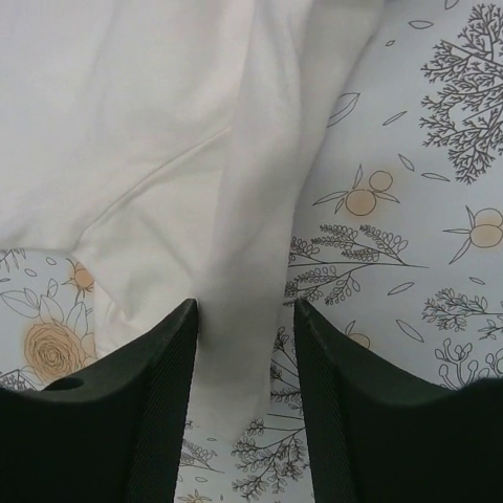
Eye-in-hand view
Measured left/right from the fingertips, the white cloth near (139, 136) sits 4.7 cm left.
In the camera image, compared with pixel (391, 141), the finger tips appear lower.
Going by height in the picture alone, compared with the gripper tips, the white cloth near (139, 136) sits higher.
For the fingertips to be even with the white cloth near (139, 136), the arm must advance 7.4 cm.
